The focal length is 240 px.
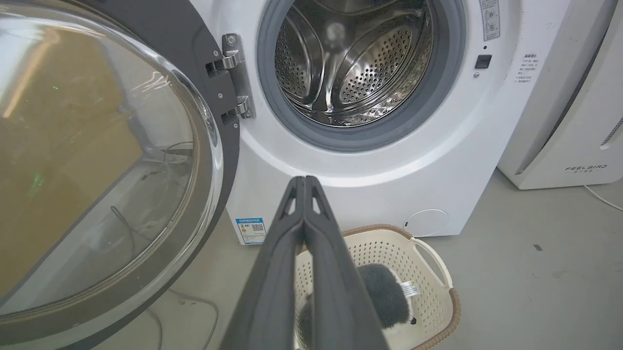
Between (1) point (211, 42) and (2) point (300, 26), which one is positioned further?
(2) point (300, 26)

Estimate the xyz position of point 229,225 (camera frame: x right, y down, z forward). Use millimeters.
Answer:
(-256, 178, 762)

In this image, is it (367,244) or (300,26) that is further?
(300,26)

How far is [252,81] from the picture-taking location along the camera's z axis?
402 mm

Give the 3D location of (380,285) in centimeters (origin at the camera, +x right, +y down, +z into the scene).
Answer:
(13.6, 21.6, 44.3)

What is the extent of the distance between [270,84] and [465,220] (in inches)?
22.75

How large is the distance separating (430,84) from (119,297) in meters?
0.55

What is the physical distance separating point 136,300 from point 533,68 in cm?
65.3

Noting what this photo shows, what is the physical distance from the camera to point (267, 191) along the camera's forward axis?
0.53 m

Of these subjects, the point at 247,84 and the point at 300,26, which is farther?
the point at 300,26

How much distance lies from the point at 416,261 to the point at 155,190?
0.49 metres

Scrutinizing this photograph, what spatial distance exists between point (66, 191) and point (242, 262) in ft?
1.60

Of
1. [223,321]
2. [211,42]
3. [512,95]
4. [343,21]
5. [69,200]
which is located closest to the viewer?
[69,200]

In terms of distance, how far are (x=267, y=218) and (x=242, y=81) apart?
0.33m

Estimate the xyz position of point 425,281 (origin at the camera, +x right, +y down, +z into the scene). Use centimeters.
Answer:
(23.0, 21.8, 45.9)

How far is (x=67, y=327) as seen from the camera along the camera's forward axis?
0.685 ft

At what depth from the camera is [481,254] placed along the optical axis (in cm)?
61.8

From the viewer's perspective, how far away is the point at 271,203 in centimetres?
55.3

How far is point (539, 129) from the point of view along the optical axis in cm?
67.1

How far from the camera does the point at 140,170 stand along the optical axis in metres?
0.28

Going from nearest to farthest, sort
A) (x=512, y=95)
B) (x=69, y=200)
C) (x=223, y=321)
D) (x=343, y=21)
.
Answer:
(x=69, y=200) < (x=512, y=95) < (x=223, y=321) < (x=343, y=21)

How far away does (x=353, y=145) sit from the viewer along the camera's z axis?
1.581 ft

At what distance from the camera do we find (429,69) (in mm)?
421
